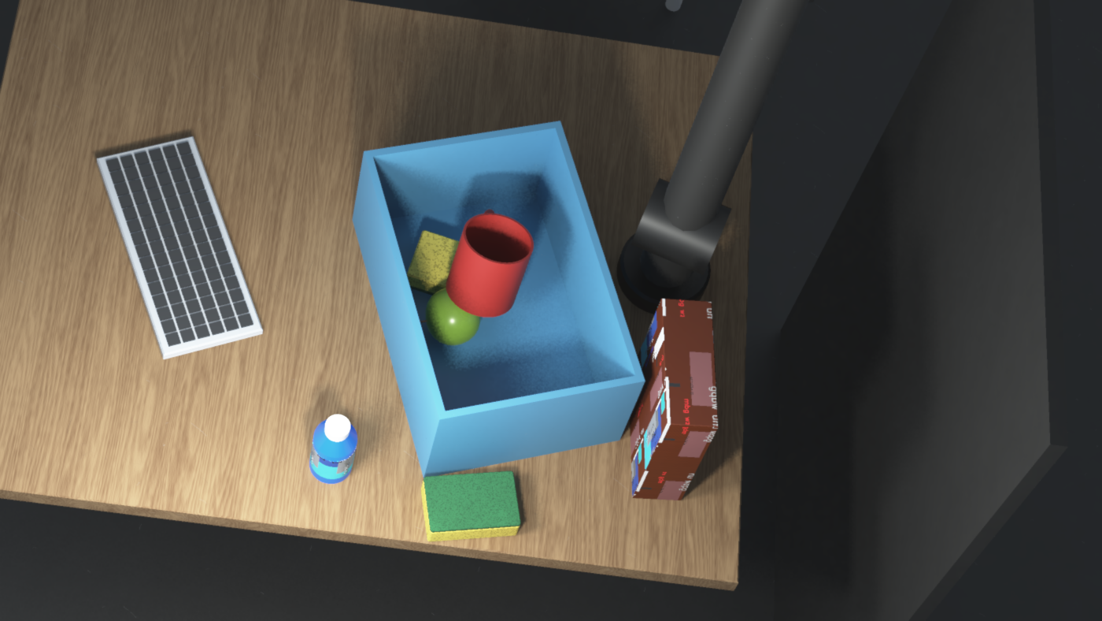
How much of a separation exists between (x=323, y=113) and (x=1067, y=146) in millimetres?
1689

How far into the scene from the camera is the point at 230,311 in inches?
118.94

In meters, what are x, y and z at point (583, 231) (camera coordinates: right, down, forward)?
(0.041, -0.100, 3.004)

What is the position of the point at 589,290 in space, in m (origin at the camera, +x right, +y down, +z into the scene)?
(0.049, -0.025, 3.022)

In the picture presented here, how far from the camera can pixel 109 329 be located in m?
3.001

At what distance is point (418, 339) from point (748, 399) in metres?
1.224

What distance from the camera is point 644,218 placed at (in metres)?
3.008

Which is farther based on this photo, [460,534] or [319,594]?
[319,594]

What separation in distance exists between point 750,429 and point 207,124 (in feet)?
3.952

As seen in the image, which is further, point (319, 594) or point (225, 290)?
point (319, 594)

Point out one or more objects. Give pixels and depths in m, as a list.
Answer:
- keyboard (179, 247): 3.056 m
- sponge (470, 506): 2.926 m

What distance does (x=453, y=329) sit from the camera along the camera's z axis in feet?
9.874

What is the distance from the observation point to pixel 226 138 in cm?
316.1

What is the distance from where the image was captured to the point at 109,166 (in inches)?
121.77

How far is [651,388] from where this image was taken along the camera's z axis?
292.5cm

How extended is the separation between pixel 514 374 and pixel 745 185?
0.448 metres

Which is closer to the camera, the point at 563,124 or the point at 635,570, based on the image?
the point at 635,570

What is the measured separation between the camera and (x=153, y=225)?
306.2 cm
